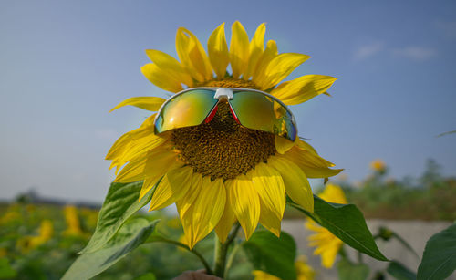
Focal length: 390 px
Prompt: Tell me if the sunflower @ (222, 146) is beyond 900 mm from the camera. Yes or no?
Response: no

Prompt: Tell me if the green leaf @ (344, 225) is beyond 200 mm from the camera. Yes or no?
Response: yes

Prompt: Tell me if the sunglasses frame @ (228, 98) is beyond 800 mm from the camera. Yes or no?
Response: no

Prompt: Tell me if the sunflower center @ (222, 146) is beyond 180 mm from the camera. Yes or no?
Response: yes

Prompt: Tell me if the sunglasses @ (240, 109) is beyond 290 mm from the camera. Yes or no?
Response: yes

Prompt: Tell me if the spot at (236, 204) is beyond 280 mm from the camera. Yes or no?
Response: yes

